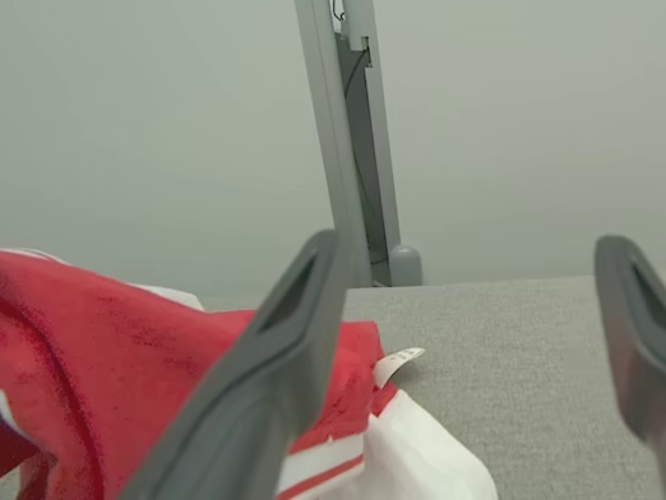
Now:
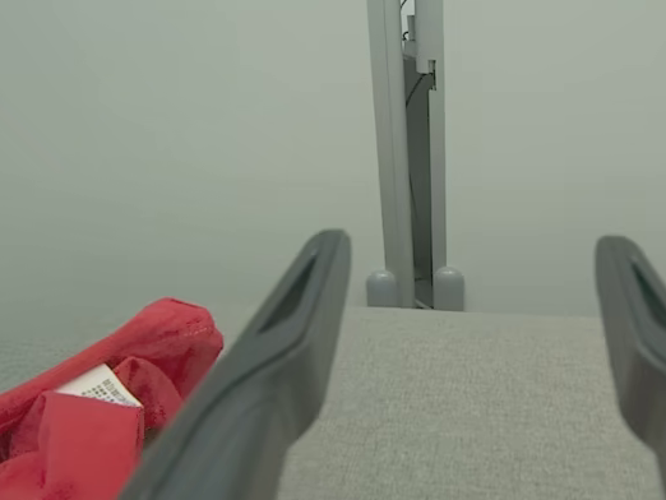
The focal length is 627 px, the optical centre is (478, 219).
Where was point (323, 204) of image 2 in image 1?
[268, 194]
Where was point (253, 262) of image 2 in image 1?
[202, 259]
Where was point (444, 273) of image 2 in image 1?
[400, 251]
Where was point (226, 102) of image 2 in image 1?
[156, 97]
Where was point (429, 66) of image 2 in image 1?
[362, 43]
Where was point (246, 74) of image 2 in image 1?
[174, 66]
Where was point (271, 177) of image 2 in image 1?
[211, 171]
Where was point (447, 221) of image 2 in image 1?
[397, 199]
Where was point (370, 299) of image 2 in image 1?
hidden
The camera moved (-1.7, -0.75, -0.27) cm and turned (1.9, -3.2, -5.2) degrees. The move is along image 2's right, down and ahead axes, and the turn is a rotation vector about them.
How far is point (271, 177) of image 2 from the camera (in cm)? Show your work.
Match in image 1: (211, 171)
Lens distortion: small
With the camera's turn undone = (211, 171) rotated by (-1.9, 3.2, 5.2) degrees = (256, 171)
Parallax in x = 256 - 271 = -15 px
Pixels from centre = 256 - 478 = -222 px
Depth = (focal length * move right - pixels from centre * move ahead) / parallax = (627 * (-1.7) - (-222) * (-0.27)) / (-15) = (-1065.9 - 59.94) / (-15) = -1125.84 / (-15) = 75.1 cm
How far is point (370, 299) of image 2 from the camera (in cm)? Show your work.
Match in image 1: hidden, so can't triangulate
Depth ~ 78.7 cm
